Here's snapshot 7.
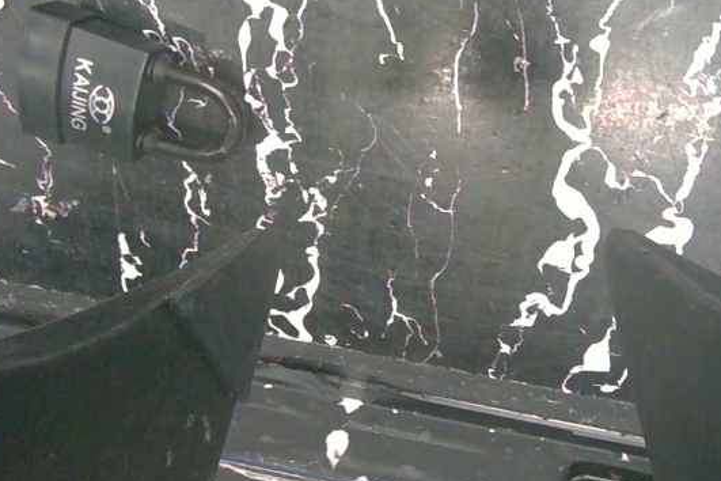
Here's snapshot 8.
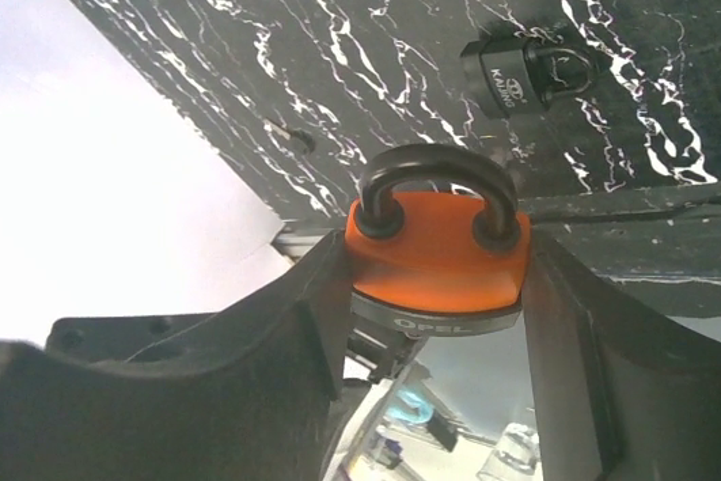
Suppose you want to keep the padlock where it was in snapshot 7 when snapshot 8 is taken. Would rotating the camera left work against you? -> Yes
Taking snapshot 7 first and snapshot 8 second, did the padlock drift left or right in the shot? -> Right
